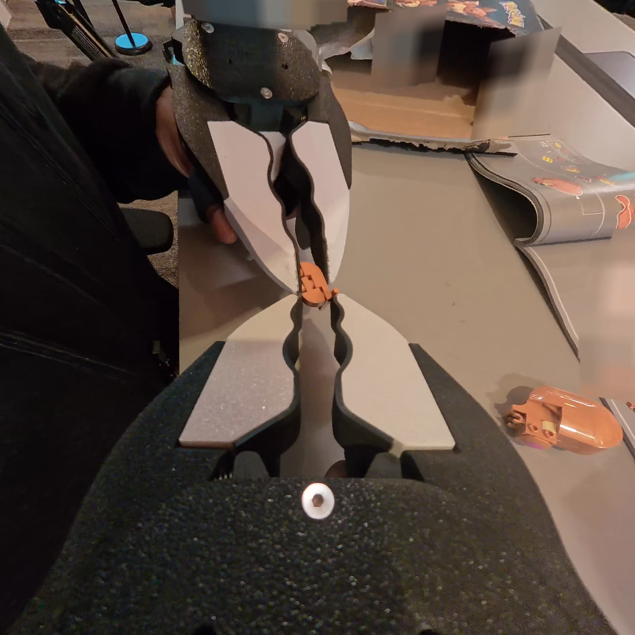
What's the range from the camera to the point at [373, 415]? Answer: About 7.0 cm
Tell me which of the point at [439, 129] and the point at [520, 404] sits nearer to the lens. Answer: The point at [520, 404]
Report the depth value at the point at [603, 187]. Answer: About 23.8 cm
